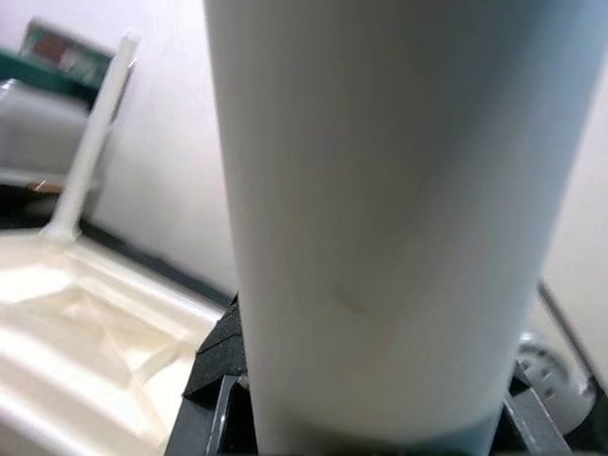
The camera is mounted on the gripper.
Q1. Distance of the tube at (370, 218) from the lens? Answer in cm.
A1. 4.5 centimetres.

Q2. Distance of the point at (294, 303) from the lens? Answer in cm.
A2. 5.3 centimetres.

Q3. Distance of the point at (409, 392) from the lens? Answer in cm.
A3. 5.6 centimetres.

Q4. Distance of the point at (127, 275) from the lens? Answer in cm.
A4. 59.6 centimetres.

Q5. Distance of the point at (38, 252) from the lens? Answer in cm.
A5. 57.2 centimetres.

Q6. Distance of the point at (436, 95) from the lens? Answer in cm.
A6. 4.0 centimetres.

